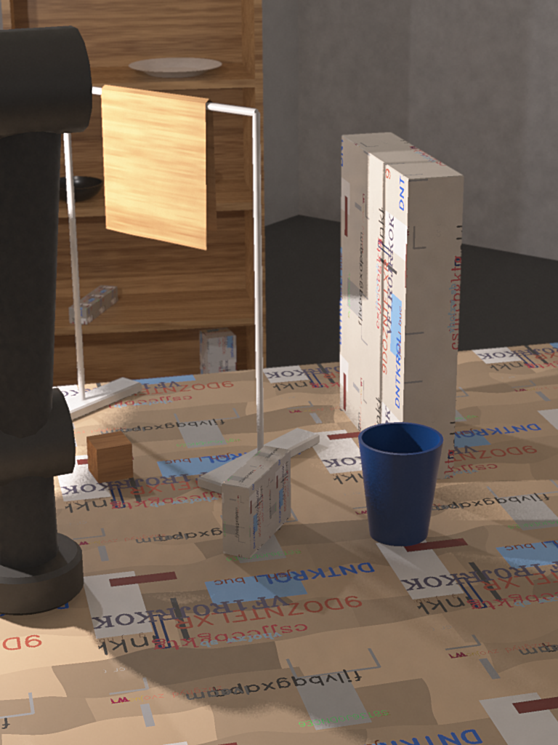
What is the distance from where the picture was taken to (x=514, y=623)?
1.217m

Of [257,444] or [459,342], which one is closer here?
[257,444]

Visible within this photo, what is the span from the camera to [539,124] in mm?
4836

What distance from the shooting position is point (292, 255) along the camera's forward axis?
197.67 inches

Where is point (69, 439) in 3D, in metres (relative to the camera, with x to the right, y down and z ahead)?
(-0.169, 0.054, 1.209)

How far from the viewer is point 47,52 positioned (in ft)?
3.319

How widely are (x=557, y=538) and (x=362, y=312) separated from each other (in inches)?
12.89

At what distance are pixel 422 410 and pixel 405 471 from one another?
0.152 meters

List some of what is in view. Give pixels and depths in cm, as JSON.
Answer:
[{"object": "box", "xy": [256, 501], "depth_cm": 132.1}]

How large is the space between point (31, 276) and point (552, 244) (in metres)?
3.992

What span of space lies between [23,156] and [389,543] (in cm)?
51.2

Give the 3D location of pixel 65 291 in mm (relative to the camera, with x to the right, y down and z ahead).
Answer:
(-517, -196, 3615)

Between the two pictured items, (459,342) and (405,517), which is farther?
(459,342)

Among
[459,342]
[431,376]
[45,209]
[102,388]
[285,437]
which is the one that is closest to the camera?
[45,209]

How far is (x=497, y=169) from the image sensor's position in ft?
16.330

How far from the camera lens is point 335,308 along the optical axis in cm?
447.2

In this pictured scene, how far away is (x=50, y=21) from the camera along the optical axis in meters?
3.395

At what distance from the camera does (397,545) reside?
1.347 m
